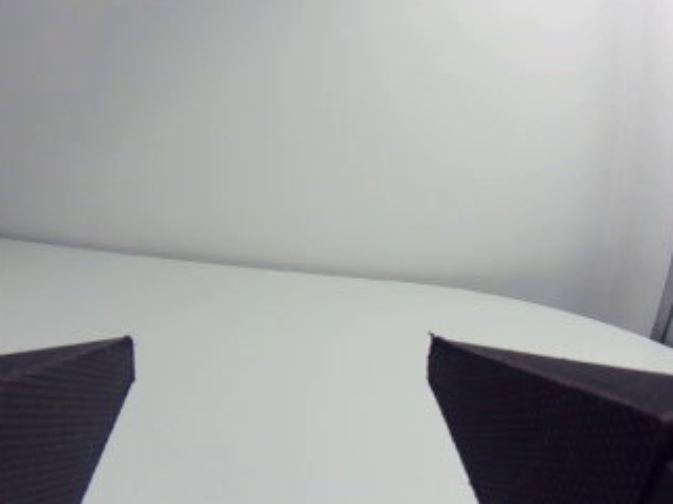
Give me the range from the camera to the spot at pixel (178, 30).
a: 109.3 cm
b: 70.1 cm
b
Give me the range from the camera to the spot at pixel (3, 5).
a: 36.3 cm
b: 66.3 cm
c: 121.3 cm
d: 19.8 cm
b
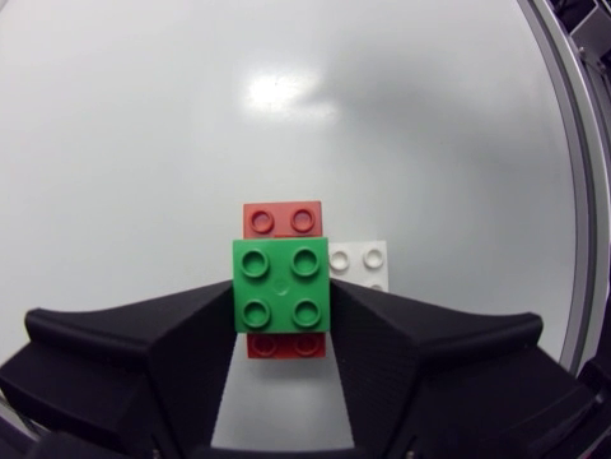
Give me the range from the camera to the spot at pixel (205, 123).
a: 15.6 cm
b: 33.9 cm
a
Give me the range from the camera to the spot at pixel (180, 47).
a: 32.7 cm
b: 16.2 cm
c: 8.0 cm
b
